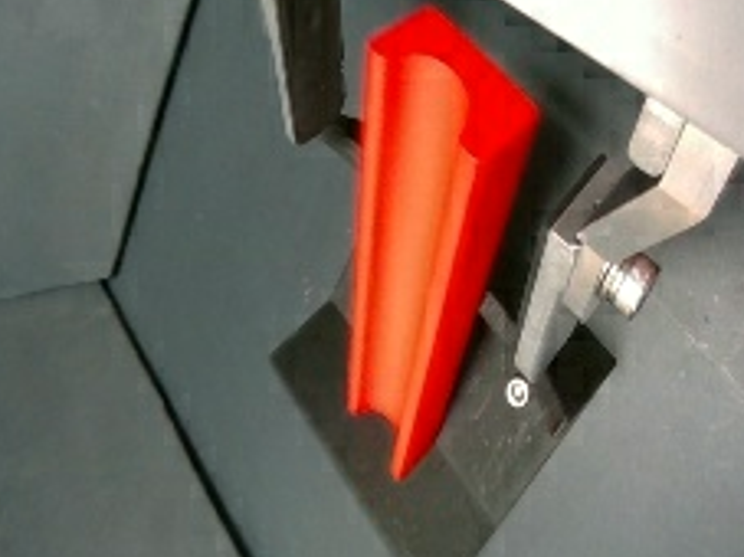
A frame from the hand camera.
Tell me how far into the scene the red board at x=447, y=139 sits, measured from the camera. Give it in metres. 0.133
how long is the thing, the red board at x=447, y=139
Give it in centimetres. 14.5
